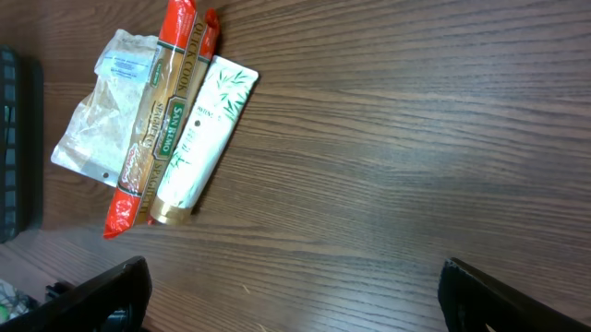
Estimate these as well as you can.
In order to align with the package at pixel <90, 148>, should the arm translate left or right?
left
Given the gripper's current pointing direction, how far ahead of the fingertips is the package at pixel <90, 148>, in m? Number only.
0.327
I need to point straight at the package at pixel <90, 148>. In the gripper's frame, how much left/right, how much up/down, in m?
left: 0.294, then down: 0.087
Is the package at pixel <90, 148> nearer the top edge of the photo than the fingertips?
yes
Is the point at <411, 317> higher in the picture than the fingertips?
no
